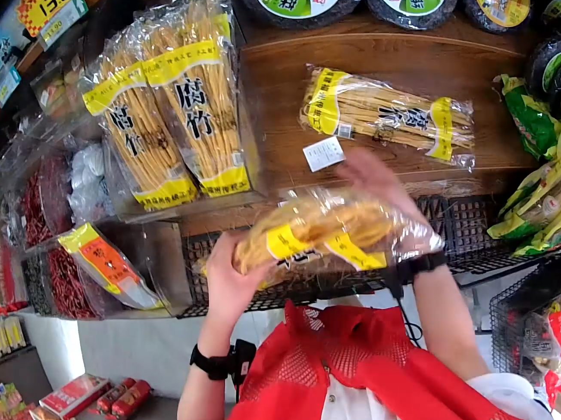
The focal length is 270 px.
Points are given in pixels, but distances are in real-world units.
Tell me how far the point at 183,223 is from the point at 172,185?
0.26 metres

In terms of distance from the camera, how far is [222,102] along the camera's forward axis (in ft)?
1.30

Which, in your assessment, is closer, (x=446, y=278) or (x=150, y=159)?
(x=446, y=278)

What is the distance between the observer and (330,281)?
25.52 inches

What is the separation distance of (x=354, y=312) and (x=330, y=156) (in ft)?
1.08

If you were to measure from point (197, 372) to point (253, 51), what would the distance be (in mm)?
533

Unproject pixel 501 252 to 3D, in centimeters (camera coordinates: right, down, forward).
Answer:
(64.9, 11.3, 58.1)

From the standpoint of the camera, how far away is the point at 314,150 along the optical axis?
1.765 feet

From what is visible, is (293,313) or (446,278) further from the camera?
(293,313)

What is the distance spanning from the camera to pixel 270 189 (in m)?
0.57

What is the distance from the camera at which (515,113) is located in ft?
1.36

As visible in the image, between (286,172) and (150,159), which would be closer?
(150,159)

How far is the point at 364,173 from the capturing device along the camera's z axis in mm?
412

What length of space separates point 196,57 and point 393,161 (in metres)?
0.42

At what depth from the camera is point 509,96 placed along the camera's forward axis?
442 millimetres

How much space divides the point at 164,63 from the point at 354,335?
564 mm

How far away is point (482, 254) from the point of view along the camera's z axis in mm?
585

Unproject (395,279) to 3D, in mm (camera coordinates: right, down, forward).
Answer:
(159, 97, 336)

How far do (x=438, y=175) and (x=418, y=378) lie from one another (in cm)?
56.0

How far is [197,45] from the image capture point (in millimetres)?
318

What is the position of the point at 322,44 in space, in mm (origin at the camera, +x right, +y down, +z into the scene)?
(59, -315, 429)
